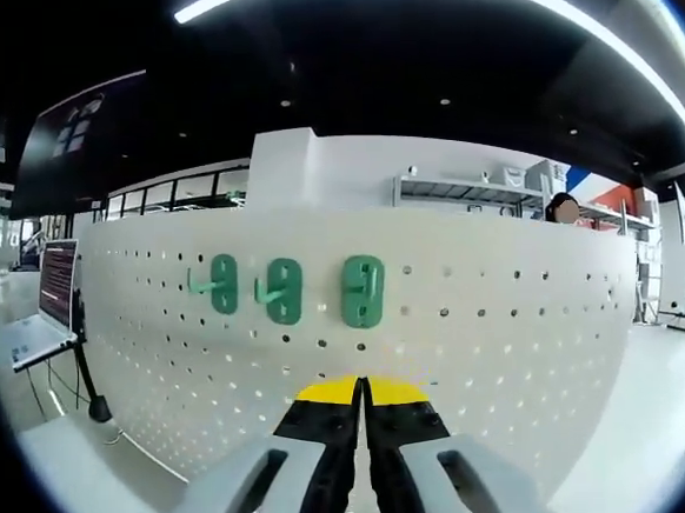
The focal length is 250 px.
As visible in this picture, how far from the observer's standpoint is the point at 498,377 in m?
0.137

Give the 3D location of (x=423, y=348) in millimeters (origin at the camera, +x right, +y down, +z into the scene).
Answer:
(51, 60, 147)

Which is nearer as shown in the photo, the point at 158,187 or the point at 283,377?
the point at 283,377

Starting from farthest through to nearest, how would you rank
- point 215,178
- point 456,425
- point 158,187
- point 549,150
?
1. point 158,187
2. point 215,178
3. point 549,150
4. point 456,425

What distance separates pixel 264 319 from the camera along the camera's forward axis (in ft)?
0.540

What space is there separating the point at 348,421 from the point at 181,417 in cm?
24.4

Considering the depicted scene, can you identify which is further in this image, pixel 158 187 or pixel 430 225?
pixel 158 187

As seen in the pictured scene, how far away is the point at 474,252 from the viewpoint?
14.2 centimetres

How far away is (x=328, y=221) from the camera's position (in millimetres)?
157

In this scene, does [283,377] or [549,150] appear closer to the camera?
[283,377]

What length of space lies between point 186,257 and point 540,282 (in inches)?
10.68

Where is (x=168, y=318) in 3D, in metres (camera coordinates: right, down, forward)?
(-0.160, 0.055, 0.183)

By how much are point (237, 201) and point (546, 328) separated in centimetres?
391.8

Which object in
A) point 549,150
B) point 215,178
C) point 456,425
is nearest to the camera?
point 456,425

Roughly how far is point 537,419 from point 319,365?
0.193m

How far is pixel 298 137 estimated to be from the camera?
2.648m

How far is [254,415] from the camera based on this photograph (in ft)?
0.550

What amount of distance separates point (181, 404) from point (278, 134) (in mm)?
3051

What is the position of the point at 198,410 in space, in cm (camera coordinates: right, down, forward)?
(-14.4, 14.8, 17.9)

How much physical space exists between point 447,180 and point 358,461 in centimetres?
228.2

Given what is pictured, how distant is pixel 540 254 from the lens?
13.3 cm

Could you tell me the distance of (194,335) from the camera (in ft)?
0.580

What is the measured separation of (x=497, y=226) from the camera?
5.50 inches
